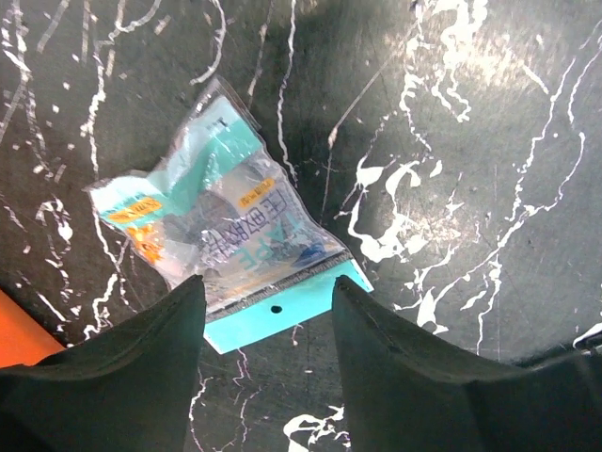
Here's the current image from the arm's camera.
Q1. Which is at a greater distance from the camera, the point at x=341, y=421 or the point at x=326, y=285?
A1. point at x=341, y=421

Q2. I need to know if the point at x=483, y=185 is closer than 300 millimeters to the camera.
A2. yes

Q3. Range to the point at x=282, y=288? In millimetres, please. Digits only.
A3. 171

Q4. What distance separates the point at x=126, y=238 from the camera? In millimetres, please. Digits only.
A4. 171

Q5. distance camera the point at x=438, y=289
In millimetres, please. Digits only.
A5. 171

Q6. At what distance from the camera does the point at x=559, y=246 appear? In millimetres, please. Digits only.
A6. 160

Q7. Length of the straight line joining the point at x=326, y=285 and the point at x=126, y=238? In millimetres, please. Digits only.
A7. 88

